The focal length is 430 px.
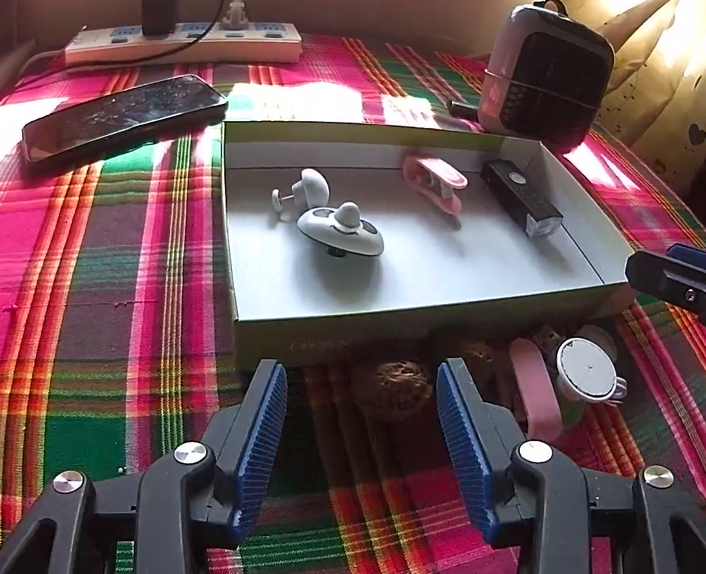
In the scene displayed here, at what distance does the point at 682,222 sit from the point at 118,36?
2.137 ft

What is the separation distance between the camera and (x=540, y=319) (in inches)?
8.04

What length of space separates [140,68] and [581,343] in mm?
440

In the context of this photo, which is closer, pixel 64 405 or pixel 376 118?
pixel 64 405

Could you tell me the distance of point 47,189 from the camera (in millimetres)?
216

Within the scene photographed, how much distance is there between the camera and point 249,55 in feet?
1.258

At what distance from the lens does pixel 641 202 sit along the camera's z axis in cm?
36.9

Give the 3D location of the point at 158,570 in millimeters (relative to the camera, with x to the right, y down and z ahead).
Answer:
(-29, 43, 49)

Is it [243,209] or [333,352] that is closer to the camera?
[333,352]

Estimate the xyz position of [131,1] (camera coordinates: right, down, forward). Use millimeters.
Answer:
(-303, -379, 422)

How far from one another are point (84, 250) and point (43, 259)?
2.5 cm

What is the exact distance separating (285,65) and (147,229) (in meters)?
0.275

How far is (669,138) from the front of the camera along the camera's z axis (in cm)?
73.5

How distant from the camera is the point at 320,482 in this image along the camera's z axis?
0.149 meters

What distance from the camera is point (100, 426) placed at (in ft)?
0.467

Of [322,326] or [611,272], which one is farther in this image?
[611,272]

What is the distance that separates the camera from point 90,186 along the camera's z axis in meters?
0.226

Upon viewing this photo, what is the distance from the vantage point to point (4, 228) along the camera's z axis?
7.49 inches

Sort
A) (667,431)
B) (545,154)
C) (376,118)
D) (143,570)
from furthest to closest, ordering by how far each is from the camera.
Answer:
(376,118) > (545,154) > (667,431) > (143,570)

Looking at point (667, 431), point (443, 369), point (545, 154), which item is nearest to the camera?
point (443, 369)

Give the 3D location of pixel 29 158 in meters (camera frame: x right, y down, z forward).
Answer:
(-0.219, -0.082, 0.217)

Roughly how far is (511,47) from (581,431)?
30.1 centimetres

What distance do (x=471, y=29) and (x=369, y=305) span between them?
1.911ft
